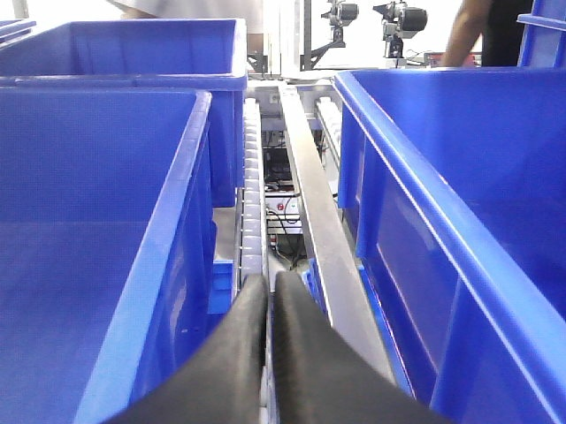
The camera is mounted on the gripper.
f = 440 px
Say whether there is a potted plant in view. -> No, there is no potted plant in view.
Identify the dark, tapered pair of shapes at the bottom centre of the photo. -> They look like the fingers of the gripper that the camera is mounted on.
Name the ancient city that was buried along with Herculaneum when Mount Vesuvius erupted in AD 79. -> Pompeii
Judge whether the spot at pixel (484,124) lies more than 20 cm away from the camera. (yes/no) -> Yes
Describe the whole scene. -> Large blue plastic bins stand on the left and right, with a metal rail and a strip of rollers running through the gap between them. Dark gripper fingers reach in from the bottom edge. In the background, camera-like devices are mounted near the top, and some cables are visible beyond the gap.
